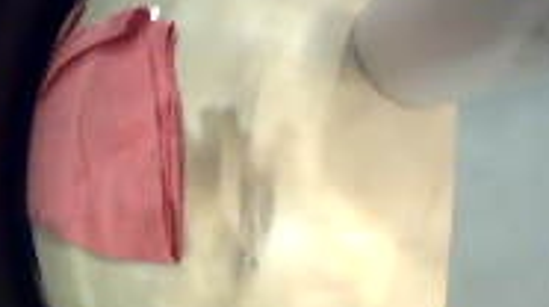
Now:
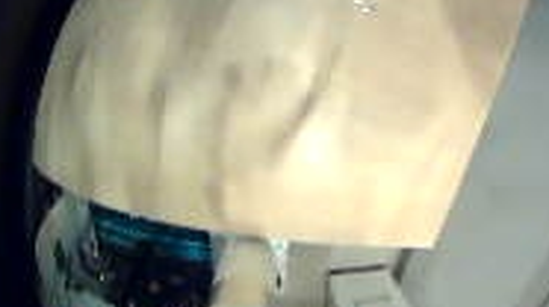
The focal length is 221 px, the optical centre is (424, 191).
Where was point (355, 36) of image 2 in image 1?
[253, 303]
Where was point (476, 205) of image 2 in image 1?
[463, 295]
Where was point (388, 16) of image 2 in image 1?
[278, 257]
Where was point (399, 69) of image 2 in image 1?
out of view
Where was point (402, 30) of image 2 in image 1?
[305, 265]
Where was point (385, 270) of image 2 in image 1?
out of view
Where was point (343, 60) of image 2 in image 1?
out of view
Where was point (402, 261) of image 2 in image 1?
out of view
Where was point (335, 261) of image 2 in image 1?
out of view
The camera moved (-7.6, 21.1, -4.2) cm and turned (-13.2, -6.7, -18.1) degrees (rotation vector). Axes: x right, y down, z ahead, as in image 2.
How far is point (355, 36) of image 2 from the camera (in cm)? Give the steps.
In image 1: (253, 303)
Lens distortion: too large to triangulate
Depth ~ 24.0 cm
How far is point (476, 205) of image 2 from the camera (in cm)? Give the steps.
In image 1: (463, 295)
Lens distortion: too large to triangulate
Depth ~ 96.3 cm
